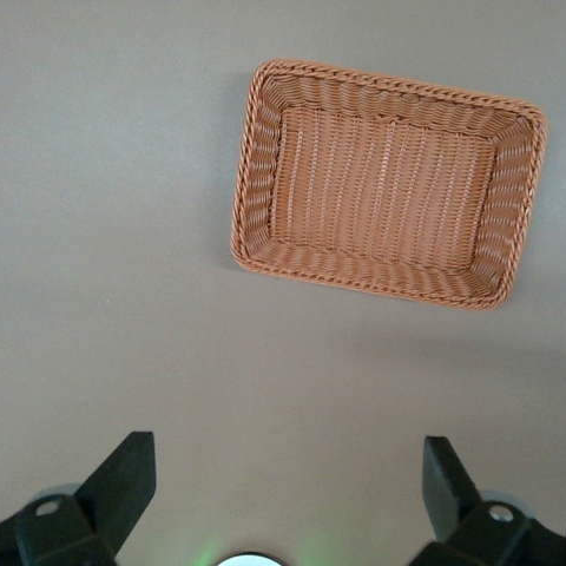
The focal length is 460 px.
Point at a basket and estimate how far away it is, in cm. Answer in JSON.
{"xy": [383, 185], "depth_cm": 58.9}
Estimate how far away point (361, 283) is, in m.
0.556
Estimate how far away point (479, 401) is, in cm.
64.5
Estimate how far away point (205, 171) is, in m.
0.592
